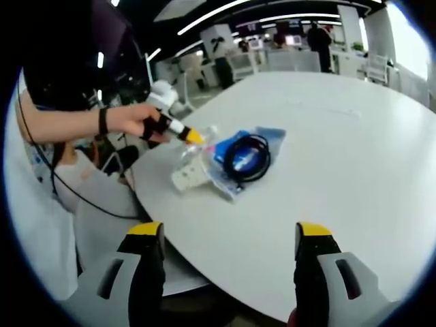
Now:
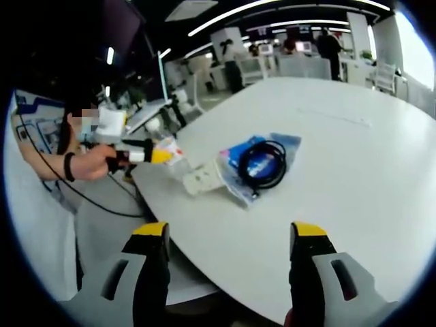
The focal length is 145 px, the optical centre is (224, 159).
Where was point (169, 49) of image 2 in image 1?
[159, 49]
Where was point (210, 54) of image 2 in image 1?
[200, 52]
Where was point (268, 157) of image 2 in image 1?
[252, 150]
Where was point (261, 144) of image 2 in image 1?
[245, 138]
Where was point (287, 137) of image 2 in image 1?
[272, 130]
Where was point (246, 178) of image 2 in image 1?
[232, 173]
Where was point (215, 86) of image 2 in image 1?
[206, 84]
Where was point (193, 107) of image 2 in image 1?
[184, 105]
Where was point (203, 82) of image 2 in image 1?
[194, 80]
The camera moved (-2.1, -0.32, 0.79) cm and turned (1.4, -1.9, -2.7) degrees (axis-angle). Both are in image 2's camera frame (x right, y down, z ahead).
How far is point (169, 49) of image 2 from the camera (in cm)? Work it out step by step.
Same point in image 1: (159, 49)
Lens distortion: too large to triangulate
Estimated depth ≈ 348.3 cm
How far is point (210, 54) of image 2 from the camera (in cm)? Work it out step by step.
Same point in image 1: (200, 52)
Lens distortion: too large to triangulate
Estimated depth ≈ 360.7 cm
